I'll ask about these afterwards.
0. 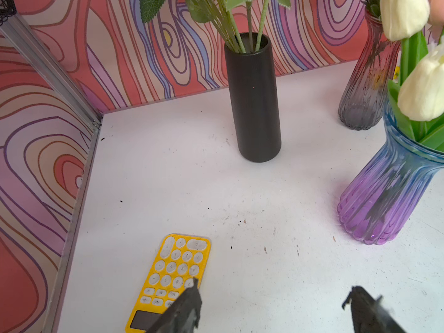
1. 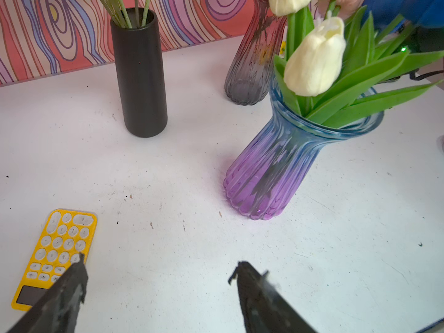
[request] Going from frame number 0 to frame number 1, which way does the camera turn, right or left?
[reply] right
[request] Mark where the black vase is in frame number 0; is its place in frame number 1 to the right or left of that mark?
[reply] left
